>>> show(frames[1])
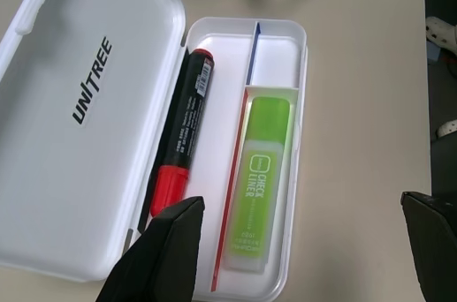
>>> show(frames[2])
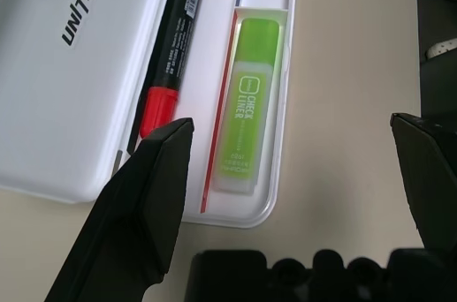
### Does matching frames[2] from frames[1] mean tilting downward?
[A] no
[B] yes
[B] yes

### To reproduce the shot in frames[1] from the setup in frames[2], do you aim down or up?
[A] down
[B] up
[B] up

